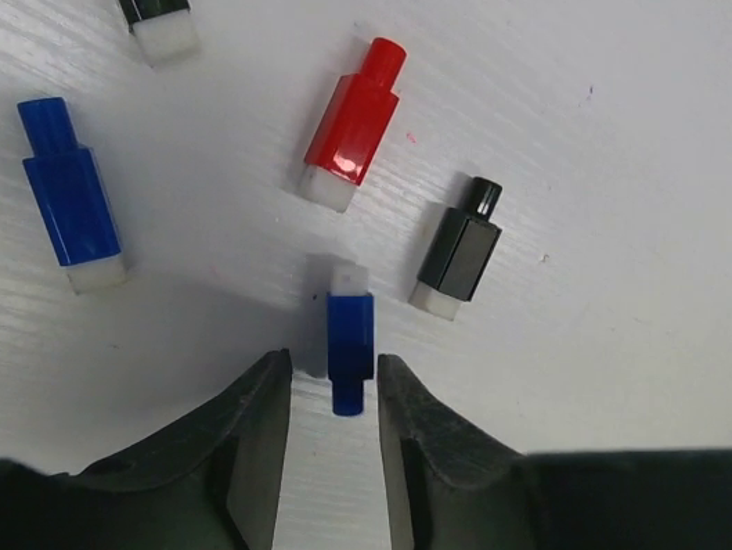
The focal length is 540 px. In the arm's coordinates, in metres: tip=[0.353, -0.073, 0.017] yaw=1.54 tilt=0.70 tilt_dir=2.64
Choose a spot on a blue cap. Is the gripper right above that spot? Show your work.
Blue cap: at (62, 172)
Spot straight below the gripper: (332, 363)
Error right in the picture ≈ -0.059 m
Error up in the picture ≈ 0.053 m
Picture right, in the arm's axes = (cos(yaw), sin(yaw)) = (cos(1.54), sin(1.54)) = (0.031, 1.000)
Picture up, in the arm's axes = (-sin(yaw), cos(yaw)) = (-1.000, 0.031)
Move = error right × picture right + error up × picture up = -0.059 × (0.031, 1.000) + 0.053 × (-1.000, 0.031) = (-0.055, -0.057) m
Goal = tip + move = (0.353, -0.073) + (-0.055, -0.057) = (0.298, -0.130) m
Length of the move = √((-0.055)² + (-0.057)²) = 0.079 m
Lined up (within 0.02 m)? 0.079 ≥ 0.02, so no
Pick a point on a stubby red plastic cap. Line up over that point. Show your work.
Stubby red plastic cap: at (354, 122)
Spot straight below the gripper: (332, 363)
Error right in the picture ≈ 0.005 m
Error up in the picture ≈ 0.063 m
Picture right, in the arm's axes = (cos(yaw), sin(yaw)) = (cos(1.54), sin(1.54)) = (0.031, 1.000)
Picture up, in the arm's axes = (-sin(yaw), cos(yaw)) = (-1.000, 0.031)
Move = error right × picture right + error up × picture up = 0.005 × (0.031, 1.000) + 0.063 × (-1.000, 0.031) = (-0.063, 0.007) m
Goal = tip + move = (0.353, -0.073) + (-0.063, 0.007) = (0.290, -0.066) m
Length of the move = √((-0.063)² + 0.007²) = 0.063 m
Lined up to begin with (within 0.02 m)? 0.063 ≥ 0.02, so no
